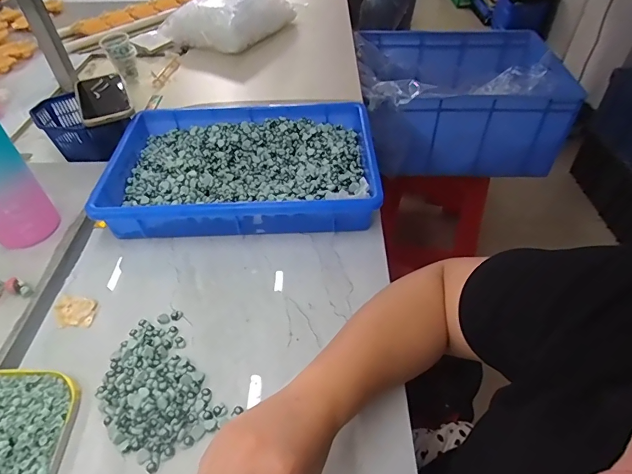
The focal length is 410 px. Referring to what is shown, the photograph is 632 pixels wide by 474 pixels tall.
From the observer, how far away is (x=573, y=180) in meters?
1.814

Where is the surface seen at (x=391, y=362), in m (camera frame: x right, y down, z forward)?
(0.065, 0.108, 0.357)

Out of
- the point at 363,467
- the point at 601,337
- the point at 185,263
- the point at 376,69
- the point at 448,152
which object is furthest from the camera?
the point at 376,69

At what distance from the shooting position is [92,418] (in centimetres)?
39.6

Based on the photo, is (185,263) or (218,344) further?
(185,263)

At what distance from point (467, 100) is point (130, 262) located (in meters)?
0.811

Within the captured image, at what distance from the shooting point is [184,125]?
68.7 centimetres

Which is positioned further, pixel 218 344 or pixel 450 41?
pixel 450 41

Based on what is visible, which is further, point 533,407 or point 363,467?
point 363,467

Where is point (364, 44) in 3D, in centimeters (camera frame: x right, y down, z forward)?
(13.9, -55.4, 118.3)

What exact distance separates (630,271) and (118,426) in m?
0.423

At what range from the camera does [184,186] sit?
574mm

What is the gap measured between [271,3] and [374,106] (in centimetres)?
40.4

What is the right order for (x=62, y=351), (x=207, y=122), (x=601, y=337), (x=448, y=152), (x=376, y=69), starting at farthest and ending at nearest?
(x=376, y=69) > (x=448, y=152) > (x=207, y=122) > (x=62, y=351) > (x=601, y=337)

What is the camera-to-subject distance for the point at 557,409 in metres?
0.244

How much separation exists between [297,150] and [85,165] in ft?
1.180

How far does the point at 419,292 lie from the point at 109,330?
1.112 ft

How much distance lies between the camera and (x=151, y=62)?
38.91 inches

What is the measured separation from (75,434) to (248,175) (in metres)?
0.386

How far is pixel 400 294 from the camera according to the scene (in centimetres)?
39.9

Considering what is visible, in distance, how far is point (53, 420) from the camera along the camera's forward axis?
0.384 m

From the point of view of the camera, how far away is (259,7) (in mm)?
1022

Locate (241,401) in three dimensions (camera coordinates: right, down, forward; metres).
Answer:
(-0.073, 0.160, 0.401)
